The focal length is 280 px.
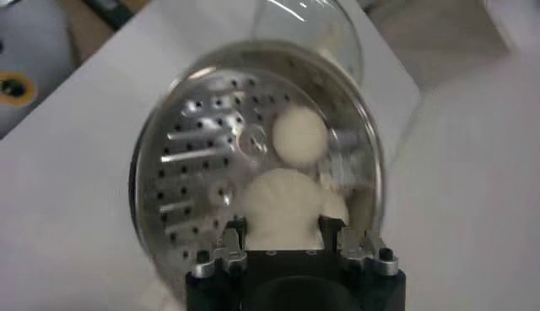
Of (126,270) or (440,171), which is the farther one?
(440,171)

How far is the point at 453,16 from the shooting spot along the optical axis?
3.031ft

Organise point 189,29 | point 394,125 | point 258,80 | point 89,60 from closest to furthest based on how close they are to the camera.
point 258,80, point 89,60, point 189,29, point 394,125

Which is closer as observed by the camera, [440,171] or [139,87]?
[139,87]

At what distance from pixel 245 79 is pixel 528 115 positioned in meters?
0.56

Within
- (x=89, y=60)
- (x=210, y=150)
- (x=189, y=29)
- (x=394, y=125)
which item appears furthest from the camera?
(x=394, y=125)

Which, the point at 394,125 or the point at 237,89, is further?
the point at 394,125

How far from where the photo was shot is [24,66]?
2.506 ft

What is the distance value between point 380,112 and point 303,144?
42.5 cm

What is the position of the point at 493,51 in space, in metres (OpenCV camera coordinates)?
(0.563, -0.276, 0.701)

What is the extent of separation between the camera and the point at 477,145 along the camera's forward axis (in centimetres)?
56.9

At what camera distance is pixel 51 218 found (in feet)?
1.20

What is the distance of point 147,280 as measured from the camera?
1.371 feet

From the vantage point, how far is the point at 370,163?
0.38 metres

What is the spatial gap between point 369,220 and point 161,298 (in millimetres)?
334

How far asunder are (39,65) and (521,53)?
124.7 cm

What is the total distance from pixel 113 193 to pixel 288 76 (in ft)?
0.99

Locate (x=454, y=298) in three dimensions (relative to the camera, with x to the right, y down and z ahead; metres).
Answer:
(0.284, 0.214, 0.428)

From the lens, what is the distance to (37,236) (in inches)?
14.07

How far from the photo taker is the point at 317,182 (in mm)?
399

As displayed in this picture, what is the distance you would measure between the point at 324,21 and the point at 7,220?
2.155ft

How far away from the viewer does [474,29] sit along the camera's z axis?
2.642 feet

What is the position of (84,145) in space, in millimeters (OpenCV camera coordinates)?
(-265, -21, 390)
